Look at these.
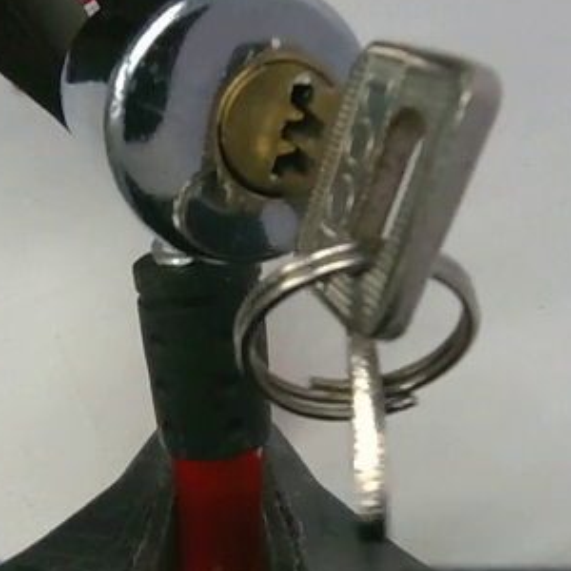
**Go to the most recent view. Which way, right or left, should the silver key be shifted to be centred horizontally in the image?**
left

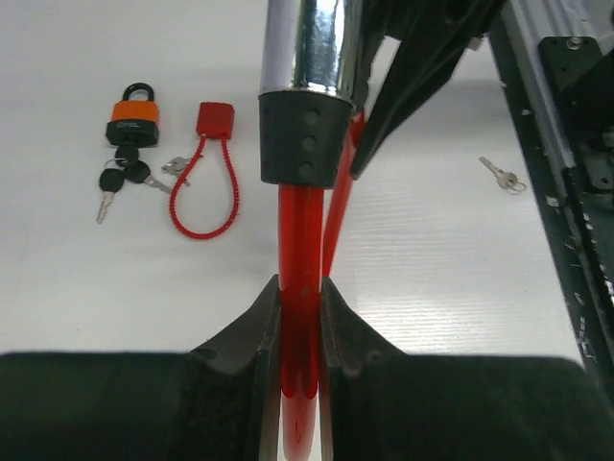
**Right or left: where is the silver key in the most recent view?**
left

